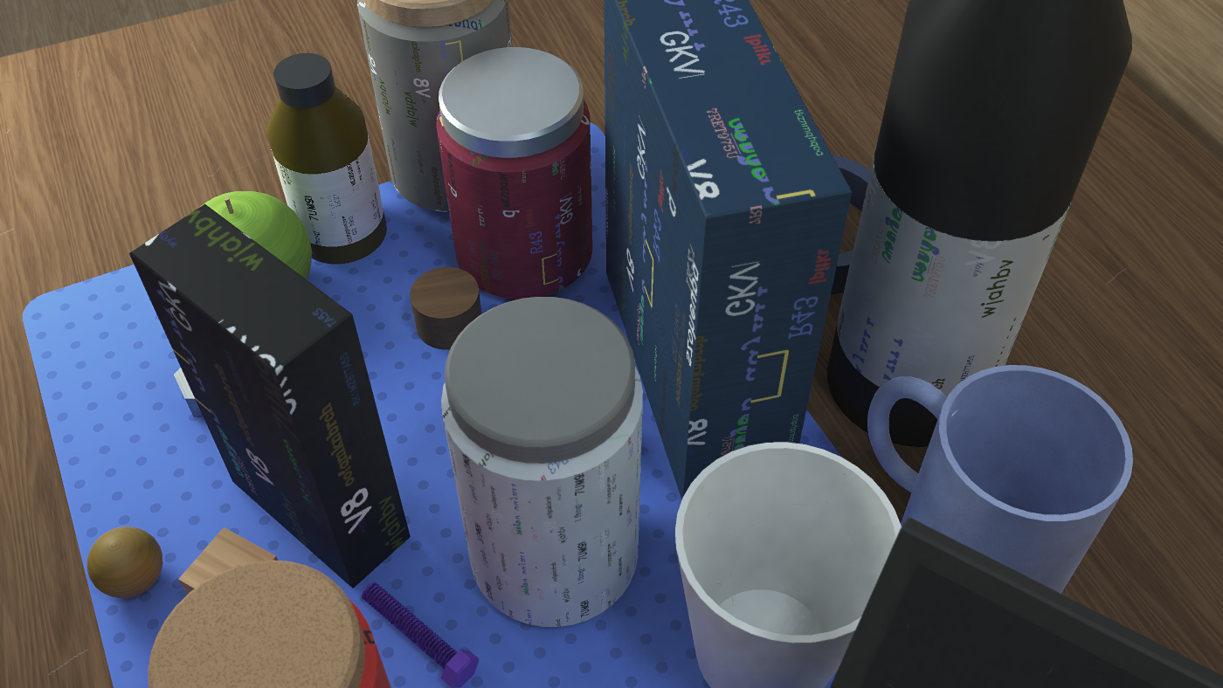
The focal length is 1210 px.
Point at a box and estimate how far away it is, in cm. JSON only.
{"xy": [715, 224], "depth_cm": 45.8}
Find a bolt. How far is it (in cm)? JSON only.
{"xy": [423, 636], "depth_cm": 55.3}
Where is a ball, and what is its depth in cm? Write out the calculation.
Location: (124, 562)
Edge pixels: (124, 526), (124, 597)
Span in the image = 597 - 526 = 71 px
Actual span: about 3.2 cm
Distance = focal length * actual span / span in the image = 1210 * 3.2 / 71 = 54.5 cm
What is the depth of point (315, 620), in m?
0.42
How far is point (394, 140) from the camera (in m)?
0.70
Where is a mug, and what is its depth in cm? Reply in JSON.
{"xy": [1014, 459], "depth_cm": 57.7}
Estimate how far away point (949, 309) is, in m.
0.55
